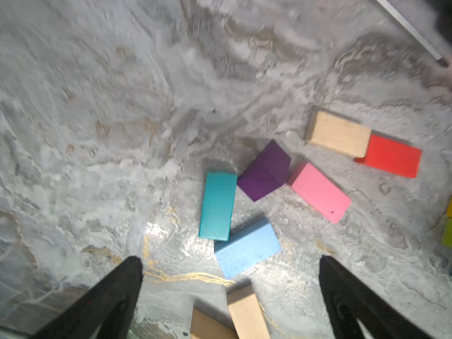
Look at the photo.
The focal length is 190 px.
[request] What distance separates the light-blue brick at (247, 247) from the camera?
[A] 311 millimeters
[B] 185 millimeters
[reply] B
[request] Could you tell me how long the light-blue brick at (247, 247) is in the real world?
[A] 61 millimeters
[B] 127 millimeters
[reply] A
